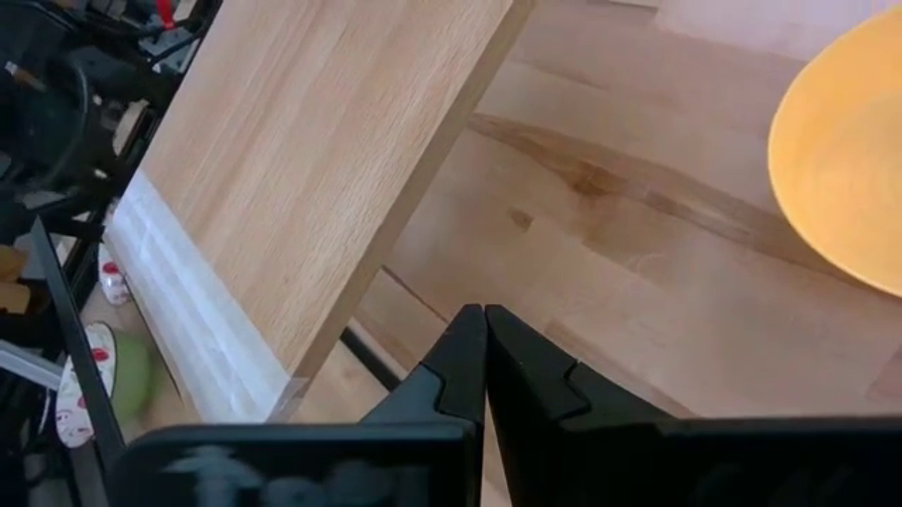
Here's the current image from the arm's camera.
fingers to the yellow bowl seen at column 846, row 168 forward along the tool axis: 0.105 m
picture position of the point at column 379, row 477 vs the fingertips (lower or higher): lower
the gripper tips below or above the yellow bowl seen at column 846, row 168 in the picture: below
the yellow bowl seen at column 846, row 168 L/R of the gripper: right
